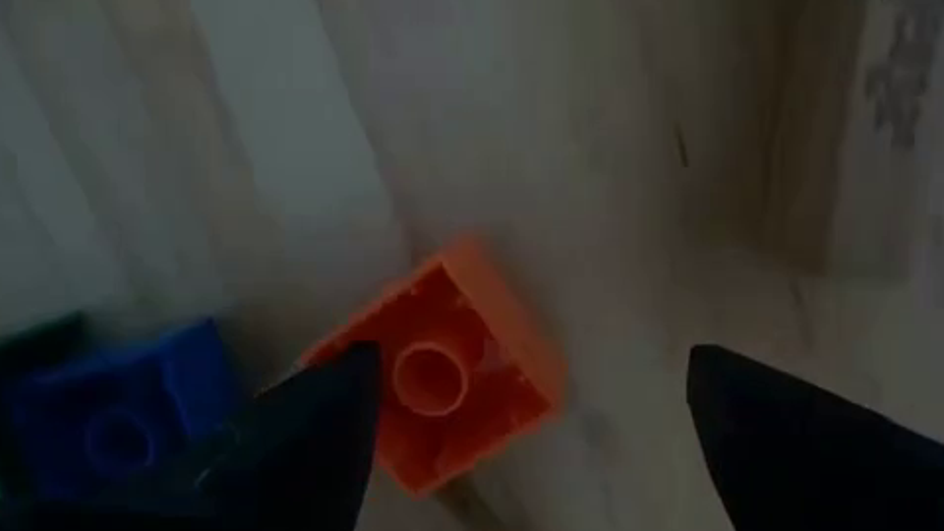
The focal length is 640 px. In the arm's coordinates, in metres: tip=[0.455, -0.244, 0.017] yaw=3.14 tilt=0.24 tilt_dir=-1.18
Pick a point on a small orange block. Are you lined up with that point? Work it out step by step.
Small orange block: at (471, 362)
Where the gripper would land: (541, 366)
Error right in the image ≈ -0.011 m
Error up in the image ≈ 0.003 m
Image right, in the arm's axes = (cos(yaw), sin(yaw)) = (cos(3.14), sin(3.14)) = (-1.000, 0.002)
Image up, in the arm's axes = (-sin(yaw), cos(yaw)) = (-0.002, -1.000)
Move = error right × image right + error up × image up = -0.011 × (-1.000, 0.002) + 0.003 × (-0.002, -1.000) = (0.011, -0.003) m
New position = tip + move = (0.455, -0.244) + (0.011, -0.003) = (0.466, -0.247) m
Distance to move = √(0.011² + (-0.003)²) = 0.011 m
Lined up (within 0.02 m)? 0.011 < 0.02, so yes
